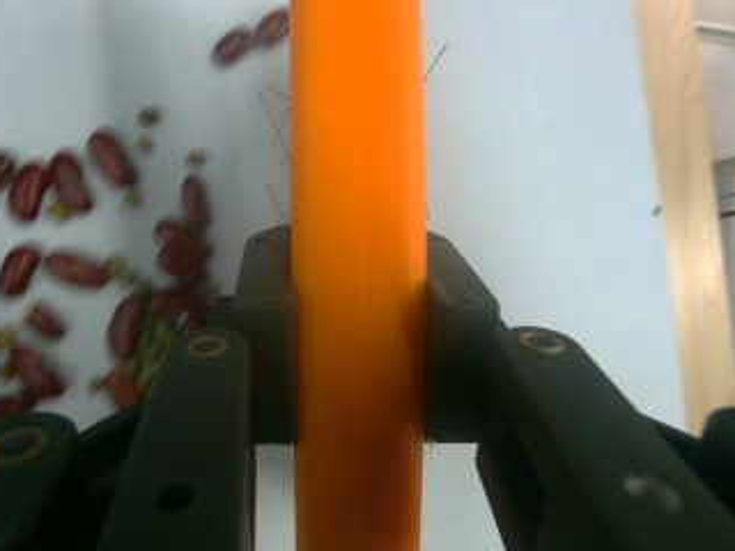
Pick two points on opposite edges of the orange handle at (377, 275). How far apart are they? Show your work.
Physical size ≈ 1.8 cm
Opposite edges: (292, 275), (426, 275)
Size in pixels = 426 - 292 = 134 px
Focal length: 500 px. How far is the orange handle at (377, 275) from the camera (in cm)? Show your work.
Depth = focal length · physical size / size in pixels = 500 · 1.8 / 134 = 6.7 cm
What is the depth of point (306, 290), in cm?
6.7
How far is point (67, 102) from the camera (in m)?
0.133
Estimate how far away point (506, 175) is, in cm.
20.5
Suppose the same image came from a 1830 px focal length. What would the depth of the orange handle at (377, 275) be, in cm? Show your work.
Depth = focal length · physical size / size in pixels = 1830 · 1.8 / 134 = 24.6 cm
